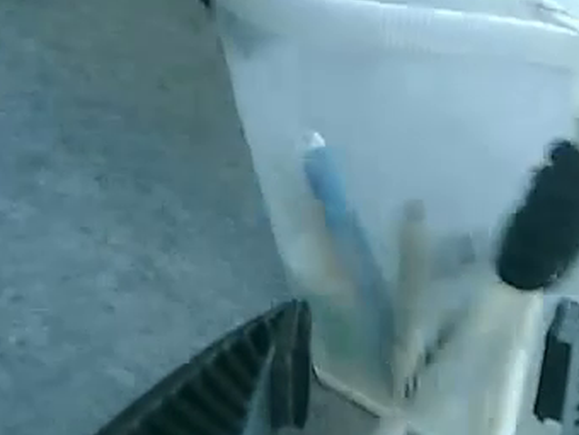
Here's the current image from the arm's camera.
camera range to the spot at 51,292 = 333 mm
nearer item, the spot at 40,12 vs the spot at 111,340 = the spot at 111,340
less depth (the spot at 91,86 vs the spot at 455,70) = the spot at 455,70
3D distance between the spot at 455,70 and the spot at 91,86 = 346 mm
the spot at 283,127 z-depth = 212 mm
